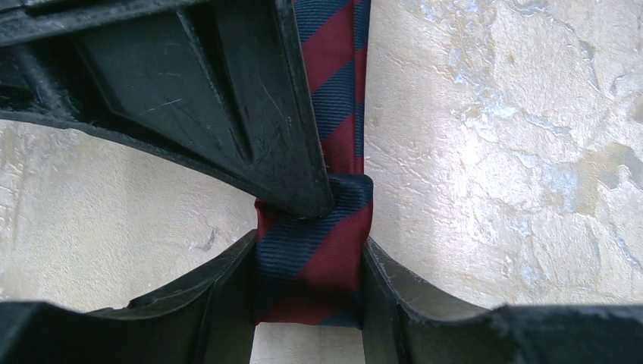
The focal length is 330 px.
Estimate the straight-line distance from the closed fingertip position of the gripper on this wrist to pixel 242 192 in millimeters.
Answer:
41

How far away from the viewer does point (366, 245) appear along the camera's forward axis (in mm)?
122

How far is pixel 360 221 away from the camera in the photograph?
0.121m

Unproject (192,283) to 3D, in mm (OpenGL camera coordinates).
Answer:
(-35, -26, -85)

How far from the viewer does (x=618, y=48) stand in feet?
0.518

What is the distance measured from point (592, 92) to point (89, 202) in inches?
10.02

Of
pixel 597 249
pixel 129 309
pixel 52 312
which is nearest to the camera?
pixel 52 312

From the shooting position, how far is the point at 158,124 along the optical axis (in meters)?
0.090

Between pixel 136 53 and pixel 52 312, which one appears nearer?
pixel 52 312

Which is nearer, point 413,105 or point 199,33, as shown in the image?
point 199,33

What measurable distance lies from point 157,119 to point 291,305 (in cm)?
7.7

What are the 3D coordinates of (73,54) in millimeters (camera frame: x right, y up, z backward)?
(-60, 31, -77)

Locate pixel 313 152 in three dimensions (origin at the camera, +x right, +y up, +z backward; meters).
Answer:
(-0.004, 0.009, -0.097)

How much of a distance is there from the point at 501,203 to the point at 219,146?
12.9 centimetres

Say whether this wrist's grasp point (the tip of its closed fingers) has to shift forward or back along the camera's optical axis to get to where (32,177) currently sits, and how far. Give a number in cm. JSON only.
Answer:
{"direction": "forward", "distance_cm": 2.0}

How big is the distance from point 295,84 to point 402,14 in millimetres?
115

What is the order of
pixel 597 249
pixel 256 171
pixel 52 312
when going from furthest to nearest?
pixel 597 249, pixel 256 171, pixel 52 312

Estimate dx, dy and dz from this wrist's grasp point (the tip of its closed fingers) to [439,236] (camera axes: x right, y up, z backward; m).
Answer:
(0.060, -0.001, -0.004)

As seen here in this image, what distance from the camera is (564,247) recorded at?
0.149 metres

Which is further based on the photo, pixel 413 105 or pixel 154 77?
pixel 413 105

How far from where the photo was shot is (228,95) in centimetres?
8.5

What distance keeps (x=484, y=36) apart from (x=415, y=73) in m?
0.040

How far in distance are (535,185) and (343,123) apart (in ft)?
0.311

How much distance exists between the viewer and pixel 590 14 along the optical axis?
0.161 metres

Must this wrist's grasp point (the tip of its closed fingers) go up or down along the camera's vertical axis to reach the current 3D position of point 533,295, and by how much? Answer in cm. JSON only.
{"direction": "down", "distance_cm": 2.6}

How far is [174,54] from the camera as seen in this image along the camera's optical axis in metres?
0.077

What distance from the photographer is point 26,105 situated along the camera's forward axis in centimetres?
7.7
